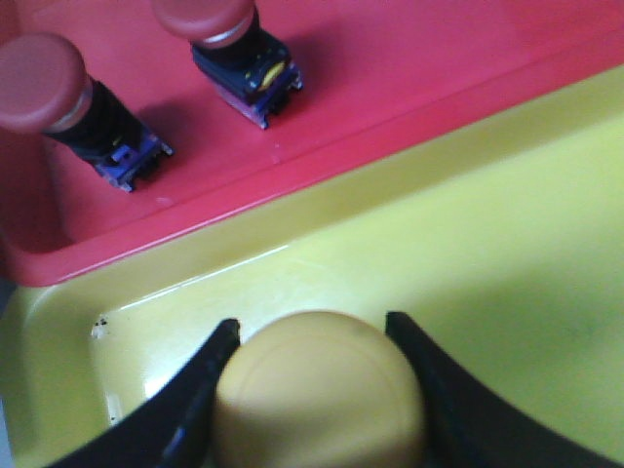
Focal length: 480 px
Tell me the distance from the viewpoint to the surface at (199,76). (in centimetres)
24.8
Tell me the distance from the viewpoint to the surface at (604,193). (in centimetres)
20.6
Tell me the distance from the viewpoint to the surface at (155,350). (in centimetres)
21.8
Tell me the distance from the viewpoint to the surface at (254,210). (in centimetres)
19.5
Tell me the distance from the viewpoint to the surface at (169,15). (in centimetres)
16.9
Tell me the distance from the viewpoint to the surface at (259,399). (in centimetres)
8.2
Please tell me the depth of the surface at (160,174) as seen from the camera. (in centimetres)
23.7
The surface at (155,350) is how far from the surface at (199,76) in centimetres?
13.7
